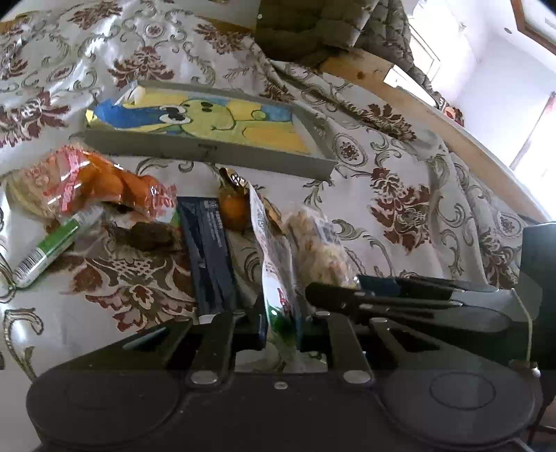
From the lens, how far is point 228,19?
80.7cm

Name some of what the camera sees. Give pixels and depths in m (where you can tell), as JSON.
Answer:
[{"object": "dark blue flat pack", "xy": [212, 257], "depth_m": 0.208}, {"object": "grey tray", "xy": [209, 151], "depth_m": 0.294}, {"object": "white snack packet", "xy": [275, 257]}, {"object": "orange-red snack bag", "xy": [90, 184], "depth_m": 0.181}, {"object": "wooden bed rail", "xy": [434, 129], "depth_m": 0.471}, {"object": "green-white tube", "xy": [52, 252]}]

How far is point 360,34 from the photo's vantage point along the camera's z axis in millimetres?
630

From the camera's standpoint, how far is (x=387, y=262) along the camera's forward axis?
0.298 meters

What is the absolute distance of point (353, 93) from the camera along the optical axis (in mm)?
549

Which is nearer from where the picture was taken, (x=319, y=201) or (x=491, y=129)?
(x=319, y=201)

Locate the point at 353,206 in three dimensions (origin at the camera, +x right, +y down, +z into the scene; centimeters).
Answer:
(10.1, -4.7, 35.3)

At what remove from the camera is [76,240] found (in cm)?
16.3

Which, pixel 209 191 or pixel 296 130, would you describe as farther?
pixel 296 130

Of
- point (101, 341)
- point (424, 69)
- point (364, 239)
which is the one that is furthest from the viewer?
point (424, 69)

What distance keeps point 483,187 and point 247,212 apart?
448mm

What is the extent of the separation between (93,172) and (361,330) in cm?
23.9

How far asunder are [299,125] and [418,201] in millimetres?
268

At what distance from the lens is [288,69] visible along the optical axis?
24.83 inches

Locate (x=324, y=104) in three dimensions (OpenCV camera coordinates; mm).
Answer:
(108, -338, 579)

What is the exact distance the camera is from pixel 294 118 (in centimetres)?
50.3

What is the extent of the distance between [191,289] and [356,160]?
1.285 ft

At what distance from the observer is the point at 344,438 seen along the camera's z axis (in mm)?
39
